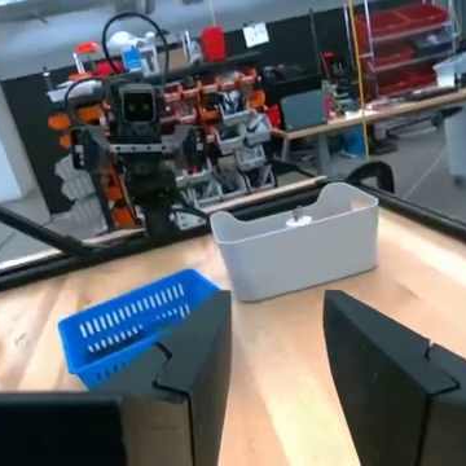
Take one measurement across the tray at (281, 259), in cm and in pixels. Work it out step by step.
True span ≈ 18.1 cm
Opposite edges: (223, 260), (376, 221)
Span in pixels = √((376 − 223)² + (260 − 221)²) = 158 px
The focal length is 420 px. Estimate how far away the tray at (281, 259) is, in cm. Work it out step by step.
Distance = focal length × true span ÷ span in pixels = 420 × 18.1 ÷ 158 = 48.1 cm
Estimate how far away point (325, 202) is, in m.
0.60
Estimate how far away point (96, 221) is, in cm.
288.0
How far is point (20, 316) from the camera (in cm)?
60.9
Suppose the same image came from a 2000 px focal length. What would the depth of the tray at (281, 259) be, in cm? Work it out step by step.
Distance = focal length × true span ÷ span in pixels = 2000 × 18.1 ÷ 158 = 229.1 cm
